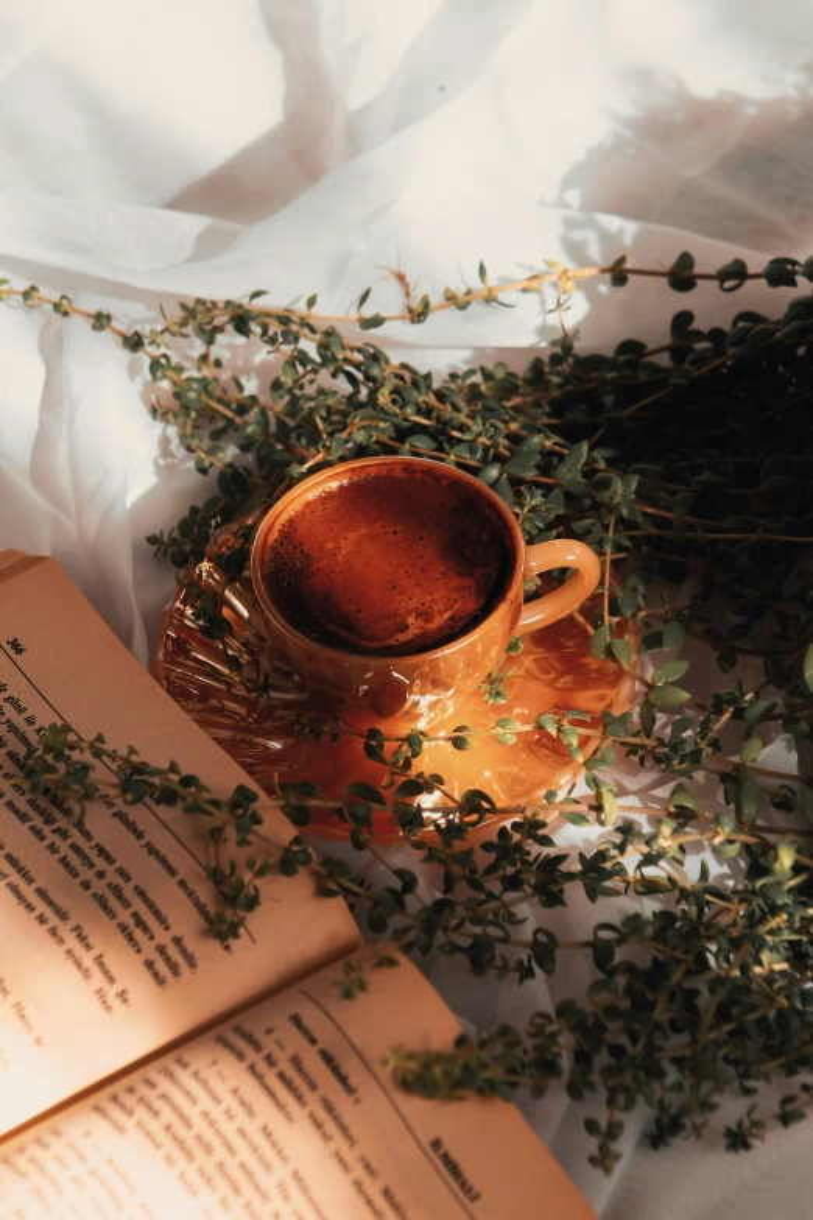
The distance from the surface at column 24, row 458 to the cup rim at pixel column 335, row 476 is 0.11 m.
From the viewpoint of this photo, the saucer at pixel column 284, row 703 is 0.44 m away.
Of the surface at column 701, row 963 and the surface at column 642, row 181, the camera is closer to the surface at column 701, row 963.
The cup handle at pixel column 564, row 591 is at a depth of 0.43 m.
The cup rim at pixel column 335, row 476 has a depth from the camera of 0.45 m.
